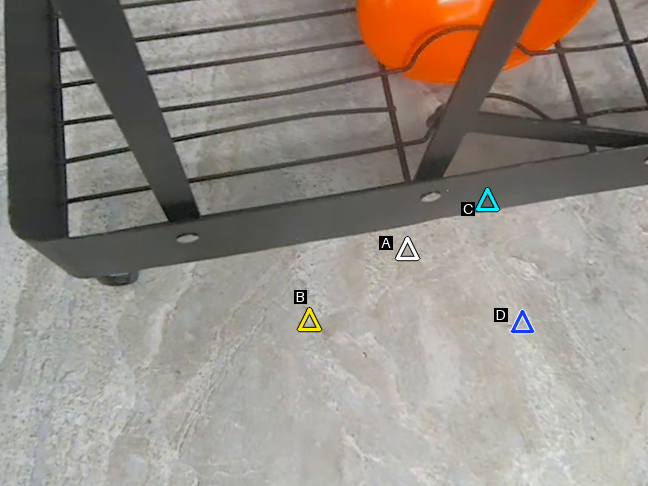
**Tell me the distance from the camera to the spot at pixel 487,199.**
Depth: 28.3 centimetres.

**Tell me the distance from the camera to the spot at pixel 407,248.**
That's 31.7 centimetres.

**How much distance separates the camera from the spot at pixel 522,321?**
About 31.1 centimetres from the camera.

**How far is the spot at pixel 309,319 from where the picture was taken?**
30.8 centimetres from the camera.

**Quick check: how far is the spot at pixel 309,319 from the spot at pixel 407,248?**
Close to 5.6 centimetres.

